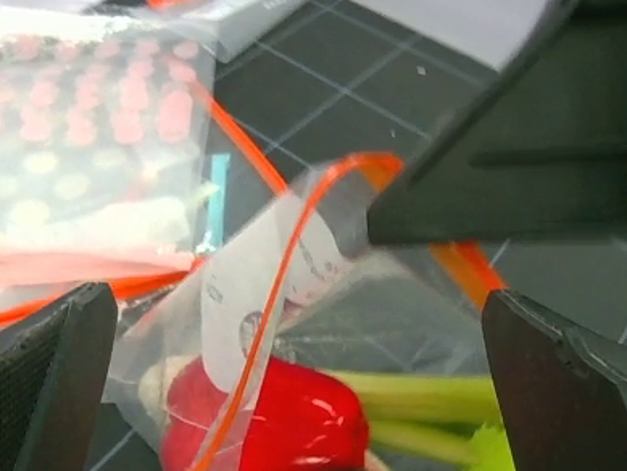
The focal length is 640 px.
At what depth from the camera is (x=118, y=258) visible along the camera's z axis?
461mm

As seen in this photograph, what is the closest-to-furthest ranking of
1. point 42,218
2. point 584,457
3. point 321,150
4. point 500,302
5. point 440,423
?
point 584,457, point 500,302, point 440,423, point 42,218, point 321,150

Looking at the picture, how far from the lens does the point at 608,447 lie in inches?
3.54

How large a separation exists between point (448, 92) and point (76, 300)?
0.557 metres

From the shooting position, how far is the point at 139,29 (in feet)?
2.105

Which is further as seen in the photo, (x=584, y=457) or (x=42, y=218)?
(x=42, y=218)

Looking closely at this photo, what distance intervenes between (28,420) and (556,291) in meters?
0.449

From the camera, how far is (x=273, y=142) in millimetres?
574

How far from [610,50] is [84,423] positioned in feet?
0.499

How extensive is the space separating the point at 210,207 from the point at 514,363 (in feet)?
1.332

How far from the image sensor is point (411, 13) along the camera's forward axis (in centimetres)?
71.8

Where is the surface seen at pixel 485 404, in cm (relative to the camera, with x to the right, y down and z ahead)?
(6.2, 6.1, 23.0)

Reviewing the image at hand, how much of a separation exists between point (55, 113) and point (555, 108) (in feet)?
1.649

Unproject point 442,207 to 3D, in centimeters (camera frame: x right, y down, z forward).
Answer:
(3.5, -0.8, 17.2)

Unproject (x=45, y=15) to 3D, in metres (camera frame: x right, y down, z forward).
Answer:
(-0.269, -0.221, 0.629)

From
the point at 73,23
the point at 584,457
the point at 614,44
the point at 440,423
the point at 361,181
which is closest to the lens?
the point at 584,457

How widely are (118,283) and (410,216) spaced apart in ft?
1.064

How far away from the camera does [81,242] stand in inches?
18.87

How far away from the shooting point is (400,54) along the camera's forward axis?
2.198ft

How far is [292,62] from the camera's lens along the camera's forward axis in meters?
0.650

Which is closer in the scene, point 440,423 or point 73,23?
point 440,423

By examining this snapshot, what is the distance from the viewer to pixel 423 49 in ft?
2.218

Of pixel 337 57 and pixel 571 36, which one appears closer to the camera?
pixel 571 36
